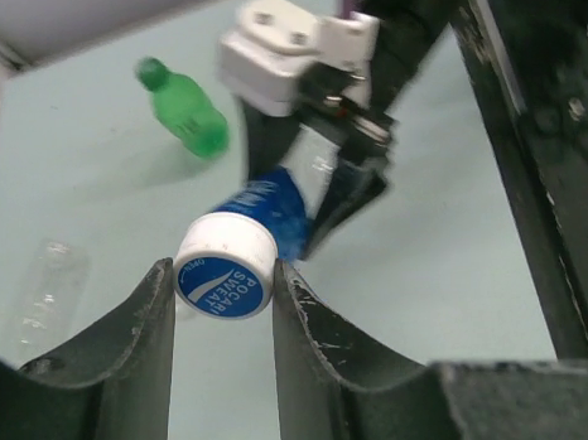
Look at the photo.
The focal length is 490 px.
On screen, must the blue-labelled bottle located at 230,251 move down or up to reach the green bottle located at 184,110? Up
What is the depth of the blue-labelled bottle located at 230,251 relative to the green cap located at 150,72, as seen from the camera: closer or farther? Closer
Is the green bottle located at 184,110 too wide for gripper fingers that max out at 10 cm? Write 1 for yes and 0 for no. 0
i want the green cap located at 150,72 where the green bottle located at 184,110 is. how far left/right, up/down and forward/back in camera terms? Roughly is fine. Right: 3 cm / down: 3 cm / forward: 4 cm
